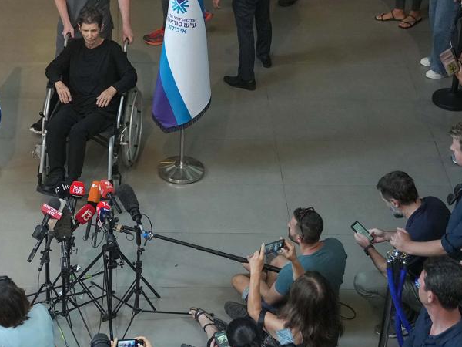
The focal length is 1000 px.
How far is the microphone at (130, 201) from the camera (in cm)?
492.2
